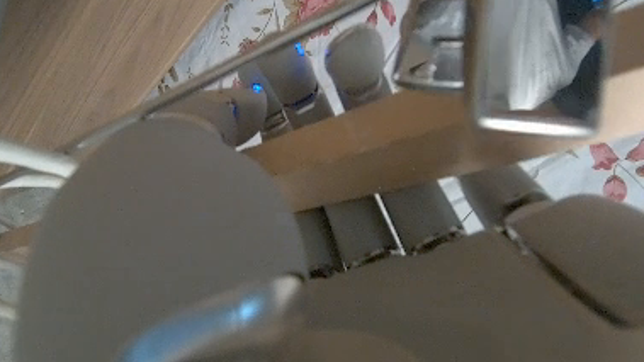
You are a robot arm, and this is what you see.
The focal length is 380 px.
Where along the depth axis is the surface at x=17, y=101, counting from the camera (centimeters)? I'd say 42.7 cm.
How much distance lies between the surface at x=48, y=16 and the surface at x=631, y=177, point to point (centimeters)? Roughly 54.1 cm.
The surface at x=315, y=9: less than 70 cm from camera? Yes.
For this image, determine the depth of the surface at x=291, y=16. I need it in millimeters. Close to 465 mm.
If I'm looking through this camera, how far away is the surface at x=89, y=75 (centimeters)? Looks like 46.3 cm.
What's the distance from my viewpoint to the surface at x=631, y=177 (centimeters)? The surface at x=631, y=177 sits about 34.4 cm away.
